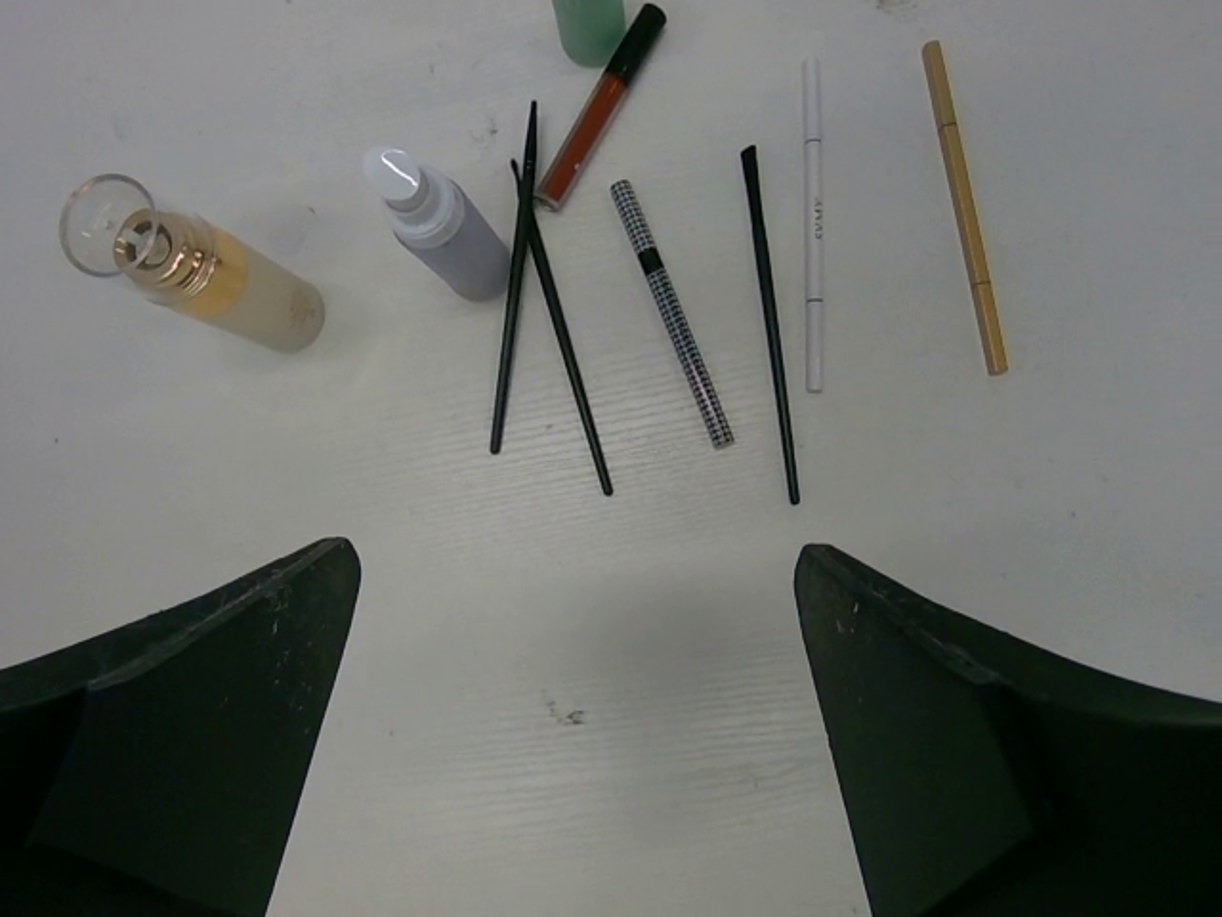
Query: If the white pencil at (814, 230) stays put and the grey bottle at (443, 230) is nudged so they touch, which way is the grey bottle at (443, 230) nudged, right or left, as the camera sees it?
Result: Right.
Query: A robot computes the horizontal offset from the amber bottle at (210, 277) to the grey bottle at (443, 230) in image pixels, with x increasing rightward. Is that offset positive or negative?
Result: Positive.
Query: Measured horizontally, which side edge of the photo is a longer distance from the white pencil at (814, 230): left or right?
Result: Left.
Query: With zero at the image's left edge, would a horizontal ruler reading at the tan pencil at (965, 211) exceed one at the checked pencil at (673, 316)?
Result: Yes.
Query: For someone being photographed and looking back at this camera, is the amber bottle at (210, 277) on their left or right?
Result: Right.
